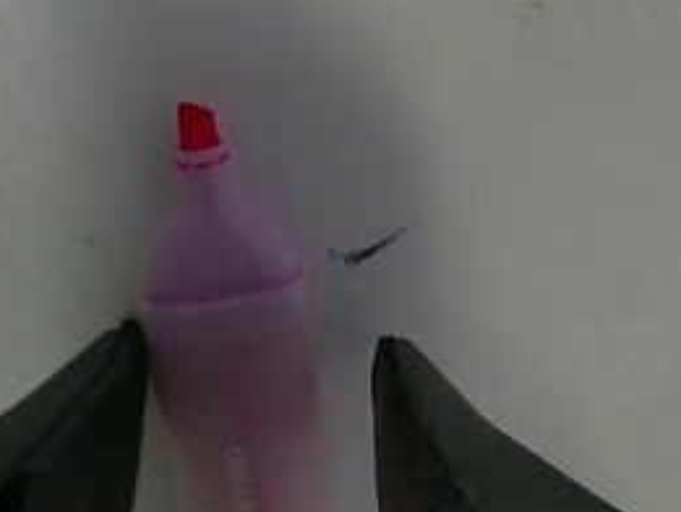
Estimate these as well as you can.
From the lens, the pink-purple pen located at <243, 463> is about 14.7 centimeters away.
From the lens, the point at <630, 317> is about 16.4 centimeters away.
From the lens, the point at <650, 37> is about 14.7 centimeters away.
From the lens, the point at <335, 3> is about 13.7 centimeters away.
